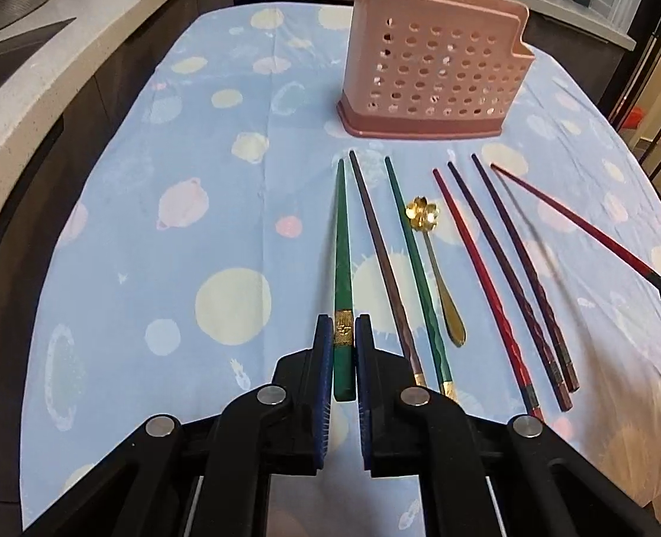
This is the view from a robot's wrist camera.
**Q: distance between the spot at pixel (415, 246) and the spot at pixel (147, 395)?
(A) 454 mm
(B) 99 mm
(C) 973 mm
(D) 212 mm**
(D) 212 mm

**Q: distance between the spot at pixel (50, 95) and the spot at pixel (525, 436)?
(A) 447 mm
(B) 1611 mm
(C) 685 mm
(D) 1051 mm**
(A) 447 mm

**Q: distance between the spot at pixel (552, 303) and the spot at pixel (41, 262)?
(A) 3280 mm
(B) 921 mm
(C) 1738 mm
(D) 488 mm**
(D) 488 mm

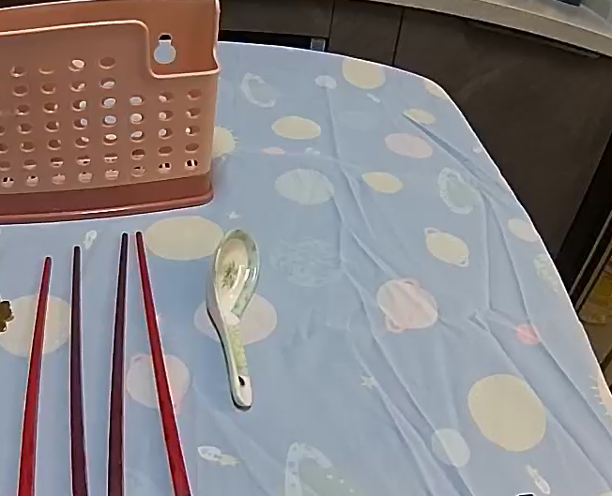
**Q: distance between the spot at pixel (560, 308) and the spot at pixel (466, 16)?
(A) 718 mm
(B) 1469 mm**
(A) 718 mm

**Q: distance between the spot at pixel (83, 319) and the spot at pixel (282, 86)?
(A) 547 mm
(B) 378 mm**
(B) 378 mm

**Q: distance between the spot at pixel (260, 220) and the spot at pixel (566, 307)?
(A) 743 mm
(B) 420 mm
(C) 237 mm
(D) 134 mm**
(C) 237 mm

